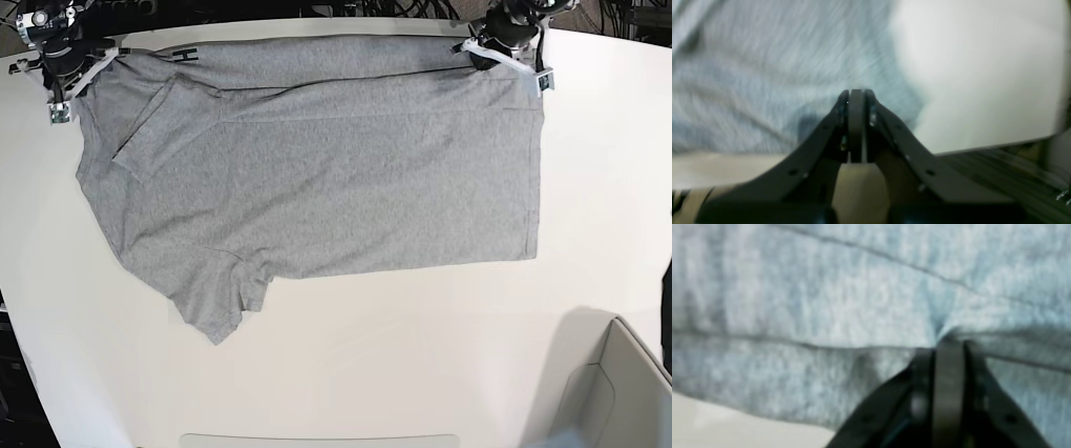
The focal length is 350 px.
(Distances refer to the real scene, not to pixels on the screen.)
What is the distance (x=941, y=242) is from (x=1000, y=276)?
0.024m

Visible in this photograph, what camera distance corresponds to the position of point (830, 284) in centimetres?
13.1

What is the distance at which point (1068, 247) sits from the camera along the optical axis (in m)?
0.121

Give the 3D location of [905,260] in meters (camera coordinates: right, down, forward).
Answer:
(0.013, -0.027, 0.131)

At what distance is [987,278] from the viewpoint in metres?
0.122

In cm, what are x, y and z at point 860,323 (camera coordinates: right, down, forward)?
(-0.3, -0.4, 12.6)

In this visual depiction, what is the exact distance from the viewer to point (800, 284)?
0.132m

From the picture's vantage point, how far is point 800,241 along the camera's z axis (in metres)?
0.132

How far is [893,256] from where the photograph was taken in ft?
0.432

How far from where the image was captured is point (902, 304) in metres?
0.126

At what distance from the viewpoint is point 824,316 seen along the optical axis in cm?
12.9

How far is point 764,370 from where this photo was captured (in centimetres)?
13.1

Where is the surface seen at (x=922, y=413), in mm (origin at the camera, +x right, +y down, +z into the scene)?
(14, 21, 93)
